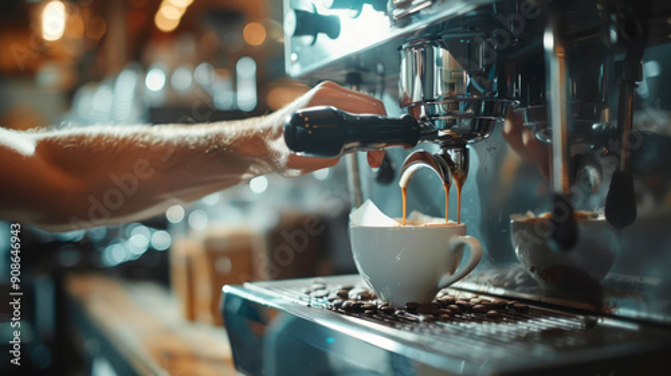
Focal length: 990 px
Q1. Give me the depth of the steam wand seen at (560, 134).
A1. 698mm

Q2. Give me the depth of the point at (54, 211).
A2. 1074mm

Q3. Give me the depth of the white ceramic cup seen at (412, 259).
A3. 800mm

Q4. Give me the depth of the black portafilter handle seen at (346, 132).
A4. 756mm

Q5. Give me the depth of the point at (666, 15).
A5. 721mm

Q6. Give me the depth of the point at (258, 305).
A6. 875mm

